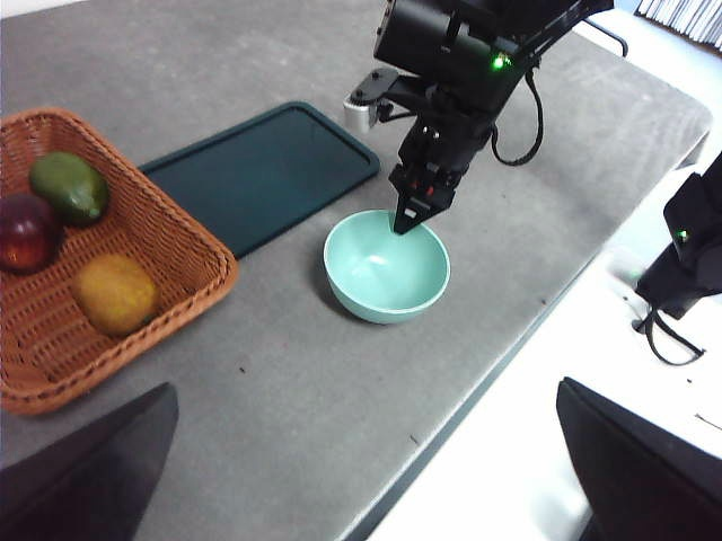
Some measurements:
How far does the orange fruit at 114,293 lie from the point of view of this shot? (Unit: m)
0.406m
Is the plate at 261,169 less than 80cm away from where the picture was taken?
yes
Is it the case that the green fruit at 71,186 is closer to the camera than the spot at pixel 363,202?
yes
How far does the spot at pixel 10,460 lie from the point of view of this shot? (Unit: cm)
36.9cm
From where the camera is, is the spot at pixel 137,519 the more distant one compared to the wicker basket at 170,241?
no
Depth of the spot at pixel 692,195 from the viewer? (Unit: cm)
49.1cm
